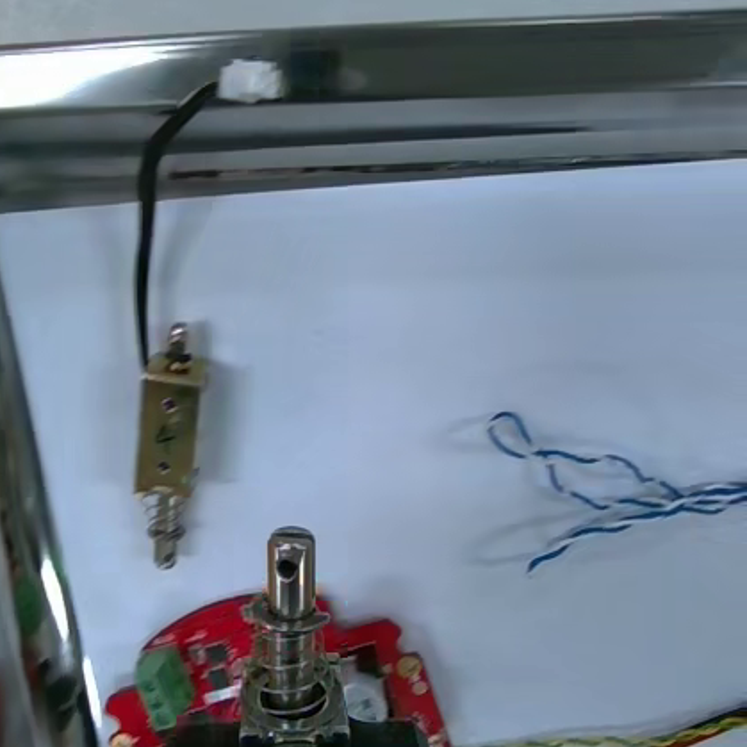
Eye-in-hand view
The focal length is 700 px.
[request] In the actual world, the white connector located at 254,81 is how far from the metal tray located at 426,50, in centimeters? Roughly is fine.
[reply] Somewhere around 3 cm.
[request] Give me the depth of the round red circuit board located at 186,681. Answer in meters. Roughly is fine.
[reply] I'd estimate 0.19 m.
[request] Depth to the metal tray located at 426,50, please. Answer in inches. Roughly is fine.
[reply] The depth is 5 in.
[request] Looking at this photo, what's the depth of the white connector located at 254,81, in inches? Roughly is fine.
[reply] That's 5 in.
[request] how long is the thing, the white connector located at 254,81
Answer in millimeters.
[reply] 11 mm end to end.
